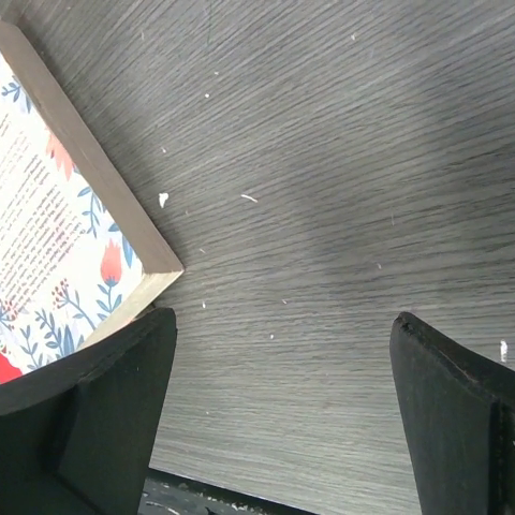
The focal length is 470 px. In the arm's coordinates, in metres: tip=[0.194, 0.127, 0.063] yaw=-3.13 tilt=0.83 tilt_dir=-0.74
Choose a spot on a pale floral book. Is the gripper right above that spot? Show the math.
Pale floral book: pixel (69, 258)
Spot straight below the gripper: (364, 272)
Offset right in the picture ~ -0.163 m
Offset up in the picture ~ -0.018 m, ignoring height (the point only appears above the landing spot because of the viewpoint)
Picture right, in the arm's axes = (cos(yaw), sin(yaw)) = (cos(-3.13), sin(-3.13)) = (-1.000, -0.012)
Picture up, in the arm's axes = (-sin(yaw), cos(yaw)) = (0.012, -1.000)
Move = offset right * picture right + offset up * picture up = -0.163 * (-1.000, -0.012) + (-0.018) * (0.012, -1.000) = (0.163, 0.020) m
Target = tip + move = (0.194, 0.127) + (0.163, 0.020) = (0.357, 0.147) m
Length of the move = sqrt(0.163**2 + 0.020**2) = 0.164 m
Lined up (within 0.02 m)? 0.164 >= 0.02, so no
